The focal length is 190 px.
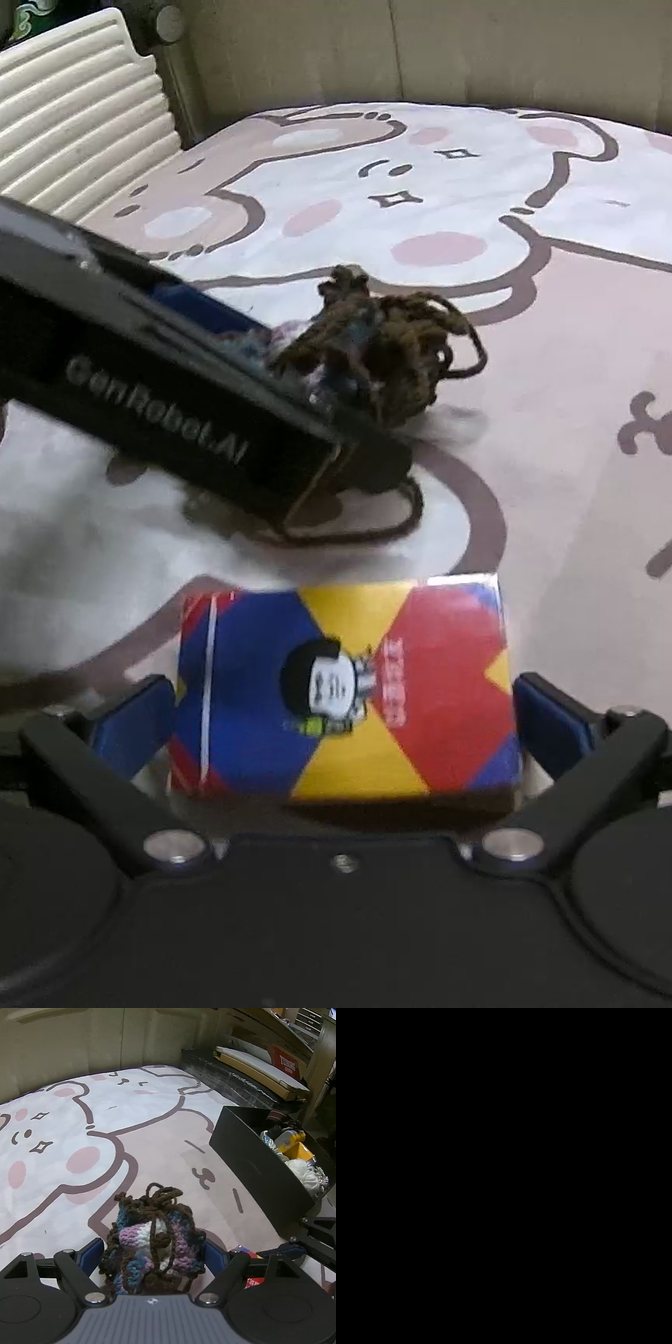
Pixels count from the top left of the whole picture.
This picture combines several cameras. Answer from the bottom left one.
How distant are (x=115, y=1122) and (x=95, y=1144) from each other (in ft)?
0.21

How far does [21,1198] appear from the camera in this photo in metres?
0.17

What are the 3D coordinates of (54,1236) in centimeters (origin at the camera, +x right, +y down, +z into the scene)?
(-11.0, 5.7, 15.8)

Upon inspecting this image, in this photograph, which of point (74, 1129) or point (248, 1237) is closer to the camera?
point (248, 1237)

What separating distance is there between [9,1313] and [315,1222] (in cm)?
23.3

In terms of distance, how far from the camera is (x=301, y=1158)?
0.874 feet

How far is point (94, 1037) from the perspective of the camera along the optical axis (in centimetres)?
36.5

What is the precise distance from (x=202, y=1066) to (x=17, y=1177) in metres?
0.52

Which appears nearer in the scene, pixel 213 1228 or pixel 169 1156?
pixel 213 1228

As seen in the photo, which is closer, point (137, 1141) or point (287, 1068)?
point (137, 1141)

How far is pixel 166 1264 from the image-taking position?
11.6 centimetres

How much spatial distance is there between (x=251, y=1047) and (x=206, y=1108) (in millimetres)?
365

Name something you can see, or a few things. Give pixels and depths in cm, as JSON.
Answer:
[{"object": "crocheted pouch", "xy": [155, 1241], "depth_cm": 12.2}, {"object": "bed", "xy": [49, 1153], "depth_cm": 22.8}]

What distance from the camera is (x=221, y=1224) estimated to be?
0.671 feet

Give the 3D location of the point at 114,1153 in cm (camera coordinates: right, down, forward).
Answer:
(-6.9, -3.0, 24.6)

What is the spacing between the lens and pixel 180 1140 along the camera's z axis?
29.0 cm

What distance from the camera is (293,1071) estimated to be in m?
0.60

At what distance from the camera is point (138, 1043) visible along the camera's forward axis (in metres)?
0.45
